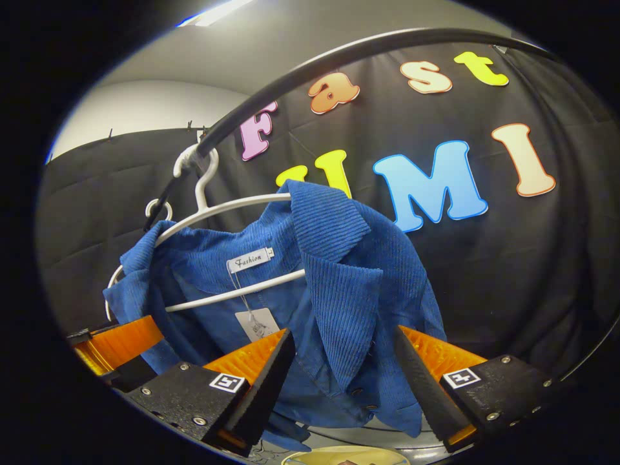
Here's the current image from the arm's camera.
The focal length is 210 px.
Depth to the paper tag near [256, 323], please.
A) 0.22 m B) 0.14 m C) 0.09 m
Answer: A
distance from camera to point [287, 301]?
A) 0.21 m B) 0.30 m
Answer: A
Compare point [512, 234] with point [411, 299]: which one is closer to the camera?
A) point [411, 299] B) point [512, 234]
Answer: A
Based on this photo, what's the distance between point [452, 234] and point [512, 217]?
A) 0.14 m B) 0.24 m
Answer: B
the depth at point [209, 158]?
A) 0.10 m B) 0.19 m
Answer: B
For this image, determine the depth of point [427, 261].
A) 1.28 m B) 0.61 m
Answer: B
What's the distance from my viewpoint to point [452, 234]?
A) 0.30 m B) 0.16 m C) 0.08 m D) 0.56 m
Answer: D
